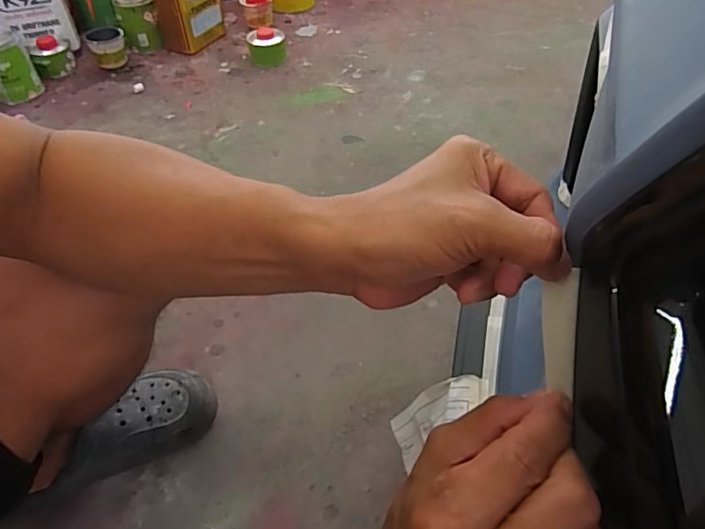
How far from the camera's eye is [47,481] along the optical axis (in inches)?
23.46

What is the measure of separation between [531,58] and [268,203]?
134.0cm

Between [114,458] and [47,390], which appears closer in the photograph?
[47,390]

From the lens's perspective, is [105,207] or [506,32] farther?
[506,32]

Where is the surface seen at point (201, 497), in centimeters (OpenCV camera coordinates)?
(-18.5, 28.5, 64.2)

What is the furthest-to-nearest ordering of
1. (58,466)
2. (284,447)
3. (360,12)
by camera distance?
1. (360,12)
2. (284,447)
3. (58,466)

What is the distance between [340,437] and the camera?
69.2 cm

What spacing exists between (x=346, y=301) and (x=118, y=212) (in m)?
0.564

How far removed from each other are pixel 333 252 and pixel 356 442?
0.499 metres

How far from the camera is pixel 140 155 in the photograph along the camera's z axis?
0.994 ft

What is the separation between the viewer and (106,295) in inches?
14.57

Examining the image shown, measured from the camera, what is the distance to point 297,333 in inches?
31.38

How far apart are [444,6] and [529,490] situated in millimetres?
1632

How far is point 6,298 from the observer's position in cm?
37.6

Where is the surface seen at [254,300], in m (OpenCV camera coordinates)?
(-0.158, 0.058, 0.837)

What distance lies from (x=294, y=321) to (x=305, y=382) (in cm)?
10.8

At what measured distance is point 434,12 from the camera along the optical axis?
152.7cm

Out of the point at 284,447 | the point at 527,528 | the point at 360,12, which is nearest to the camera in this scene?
the point at 527,528

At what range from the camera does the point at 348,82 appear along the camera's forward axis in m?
1.294

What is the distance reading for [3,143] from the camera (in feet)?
0.917

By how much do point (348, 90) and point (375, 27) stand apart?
0.366 metres

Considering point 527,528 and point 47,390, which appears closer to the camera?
point 527,528

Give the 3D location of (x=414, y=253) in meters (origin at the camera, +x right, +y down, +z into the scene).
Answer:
(0.028, -0.005, 0.232)
